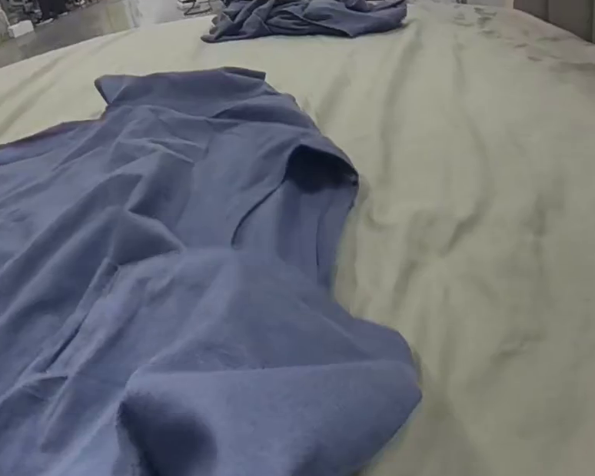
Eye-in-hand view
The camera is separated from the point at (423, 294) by 23.0 centimeters.
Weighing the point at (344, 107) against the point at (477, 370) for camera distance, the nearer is the point at (477, 370).
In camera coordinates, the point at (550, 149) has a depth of 37.2 centimeters.
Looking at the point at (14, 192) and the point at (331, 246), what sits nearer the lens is the point at (331, 246).
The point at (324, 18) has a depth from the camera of 68.8 centimeters.
